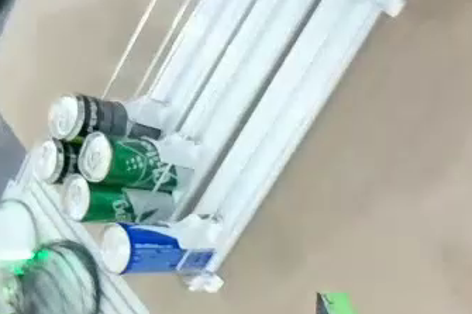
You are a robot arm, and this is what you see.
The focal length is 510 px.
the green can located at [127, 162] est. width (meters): 0.049
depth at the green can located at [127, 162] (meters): 0.521
